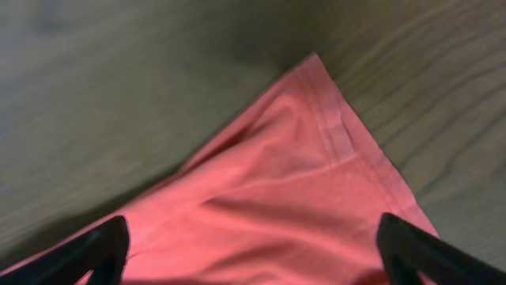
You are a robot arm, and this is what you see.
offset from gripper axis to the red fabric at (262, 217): right by 0.9cm; down by 6.4cm
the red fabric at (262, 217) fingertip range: 10.6cm
